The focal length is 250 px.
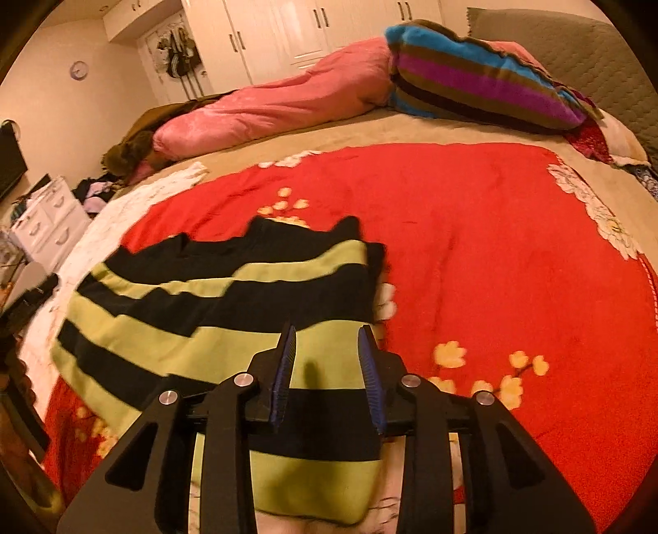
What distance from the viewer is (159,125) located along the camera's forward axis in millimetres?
750

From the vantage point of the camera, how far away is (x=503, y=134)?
0.407 metres

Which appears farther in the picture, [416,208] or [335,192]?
[335,192]

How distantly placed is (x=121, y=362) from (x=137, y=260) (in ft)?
0.552

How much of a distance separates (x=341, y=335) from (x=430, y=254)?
0.414 ft

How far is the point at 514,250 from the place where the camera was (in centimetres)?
19.5

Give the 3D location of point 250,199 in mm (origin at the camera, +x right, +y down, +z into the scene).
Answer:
(-115, -107, 357)

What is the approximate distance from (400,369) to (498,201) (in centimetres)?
26.6

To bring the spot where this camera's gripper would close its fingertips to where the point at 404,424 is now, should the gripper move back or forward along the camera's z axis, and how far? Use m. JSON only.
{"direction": "back", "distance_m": 0.066}

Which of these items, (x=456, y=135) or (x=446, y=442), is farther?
(x=456, y=135)

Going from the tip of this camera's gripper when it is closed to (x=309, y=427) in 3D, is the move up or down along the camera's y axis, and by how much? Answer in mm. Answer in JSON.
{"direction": "down", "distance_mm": 49}

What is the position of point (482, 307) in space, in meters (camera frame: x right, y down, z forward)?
(0.123, 0.030, 0.171)

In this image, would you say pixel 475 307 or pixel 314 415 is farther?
pixel 475 307

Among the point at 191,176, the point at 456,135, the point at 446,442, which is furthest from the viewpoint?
the point at 191,176

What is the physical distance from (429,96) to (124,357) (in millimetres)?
732

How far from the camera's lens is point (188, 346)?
0.166 meters

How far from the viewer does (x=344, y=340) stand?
14.0 cm

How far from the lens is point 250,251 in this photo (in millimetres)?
259

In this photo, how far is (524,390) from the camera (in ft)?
0.388

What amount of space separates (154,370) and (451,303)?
10.08 inches

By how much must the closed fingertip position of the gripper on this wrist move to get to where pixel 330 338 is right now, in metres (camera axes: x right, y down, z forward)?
(0.001, 0.003, 0.014)

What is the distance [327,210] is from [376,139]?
0.922ft

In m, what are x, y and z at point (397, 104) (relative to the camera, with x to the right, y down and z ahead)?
(0.202, -0.473, 0.590)

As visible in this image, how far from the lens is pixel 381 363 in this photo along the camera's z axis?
0.299 feet

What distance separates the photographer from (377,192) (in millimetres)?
297

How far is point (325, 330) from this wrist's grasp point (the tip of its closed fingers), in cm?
1.8

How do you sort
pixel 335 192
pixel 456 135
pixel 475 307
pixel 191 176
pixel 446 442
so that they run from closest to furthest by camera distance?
pixel 446 442 → pixel 475 307 → pixel 335 192 → pixel 456 135 → pixel 191 176
